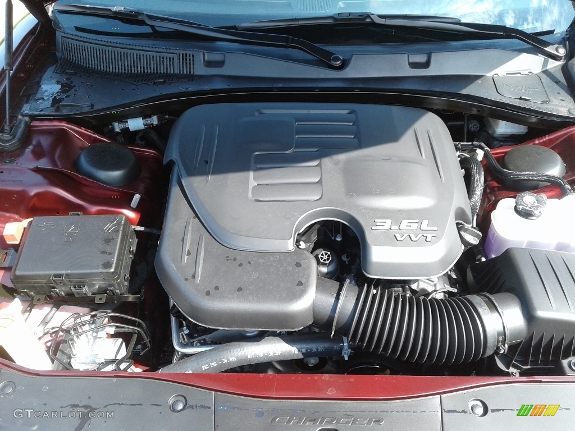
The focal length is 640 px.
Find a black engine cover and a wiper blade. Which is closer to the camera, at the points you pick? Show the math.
Black engine cover: at (326, 179), depth ≈ 135.5 cm
Wiper blade: at (420, 26), depth ≈ 155.8 cm
Compare the depths: 135.5 < 155.8
Closer: black engine cover
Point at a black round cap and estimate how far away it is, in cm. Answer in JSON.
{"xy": [109, 164], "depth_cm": 150.9}
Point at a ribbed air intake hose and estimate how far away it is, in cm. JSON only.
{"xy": [419, 322], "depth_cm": 124.7}
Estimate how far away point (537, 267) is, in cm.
131.2
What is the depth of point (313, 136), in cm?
144.4
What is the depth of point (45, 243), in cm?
135.5
